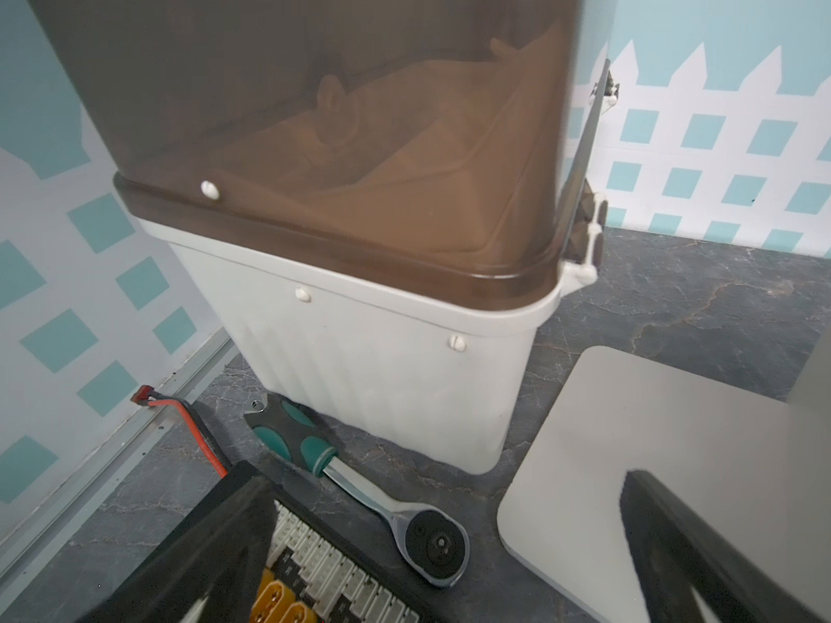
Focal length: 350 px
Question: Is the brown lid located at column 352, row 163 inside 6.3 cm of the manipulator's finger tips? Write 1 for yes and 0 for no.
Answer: 0

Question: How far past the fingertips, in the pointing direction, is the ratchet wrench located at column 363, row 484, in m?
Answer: Around 0.061 m to go.

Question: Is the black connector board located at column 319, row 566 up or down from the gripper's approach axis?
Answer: It's down.

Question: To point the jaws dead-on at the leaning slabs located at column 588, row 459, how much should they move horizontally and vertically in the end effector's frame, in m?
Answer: The gripper should go 0.083 m right and 0.078 m down.

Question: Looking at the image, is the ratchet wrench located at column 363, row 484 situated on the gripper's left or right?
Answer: Confirmed: left.

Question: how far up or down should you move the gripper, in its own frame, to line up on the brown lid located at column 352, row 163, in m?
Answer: The up/down move of the end effector in its own frame that lines it up with the brown lid located at column 352, row 163 is 0.077 m up.

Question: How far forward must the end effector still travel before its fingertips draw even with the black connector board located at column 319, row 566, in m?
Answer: 0.027 m or so.

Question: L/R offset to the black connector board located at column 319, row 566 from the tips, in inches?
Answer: 2.2 in left.

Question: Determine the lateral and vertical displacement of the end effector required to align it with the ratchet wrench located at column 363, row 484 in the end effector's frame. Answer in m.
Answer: Shift 0.043 m left and 0.075 m down.

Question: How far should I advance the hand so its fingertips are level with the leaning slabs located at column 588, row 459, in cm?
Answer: 7.8 cm forward.

